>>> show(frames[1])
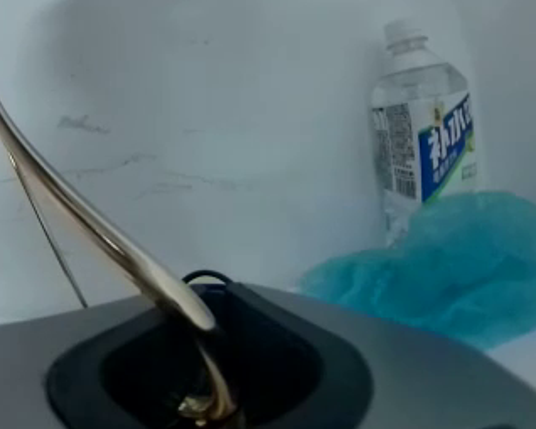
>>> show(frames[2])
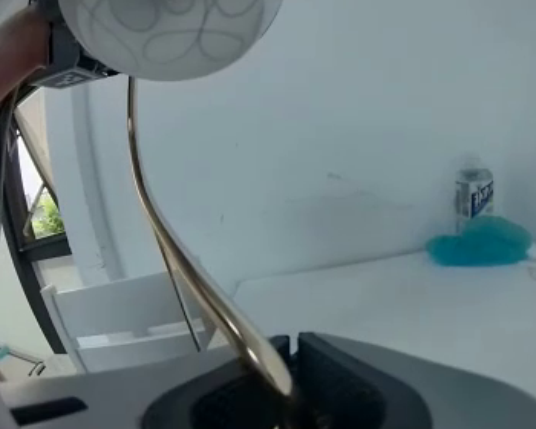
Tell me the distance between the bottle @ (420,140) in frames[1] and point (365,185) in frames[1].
Approx. 6.8 cm
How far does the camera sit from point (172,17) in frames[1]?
Approx. 14.9 cm
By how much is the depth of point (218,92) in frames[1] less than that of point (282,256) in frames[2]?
28.6 cm
